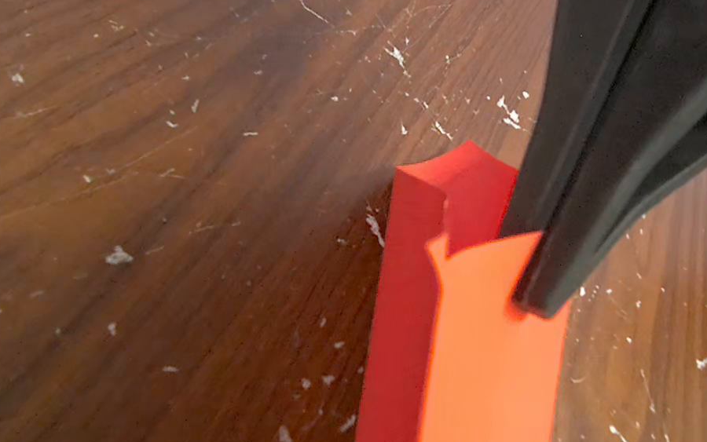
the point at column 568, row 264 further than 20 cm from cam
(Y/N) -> N.
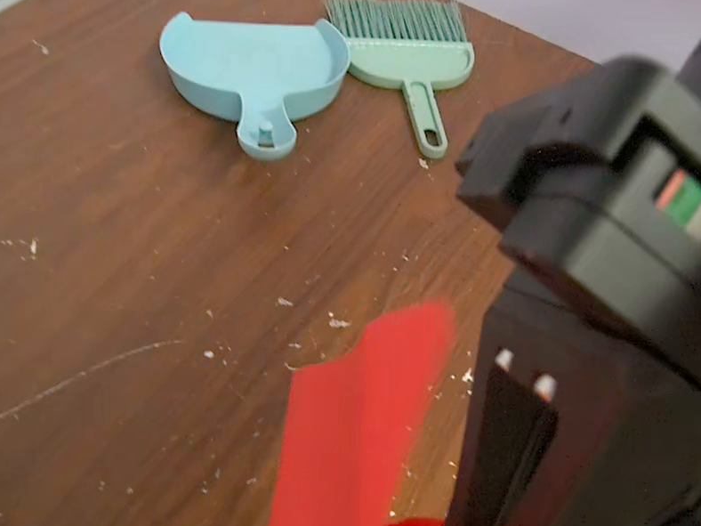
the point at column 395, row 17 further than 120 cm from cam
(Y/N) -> N.
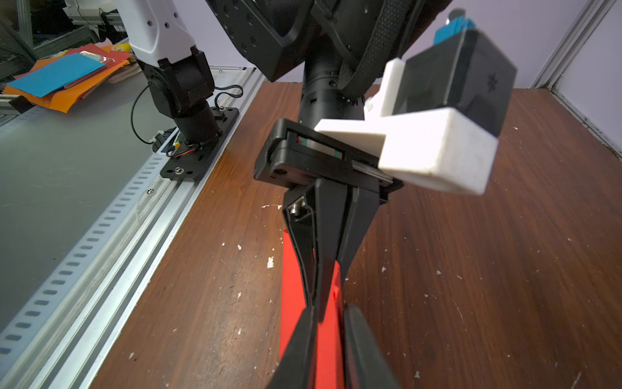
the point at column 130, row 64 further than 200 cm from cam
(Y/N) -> N.
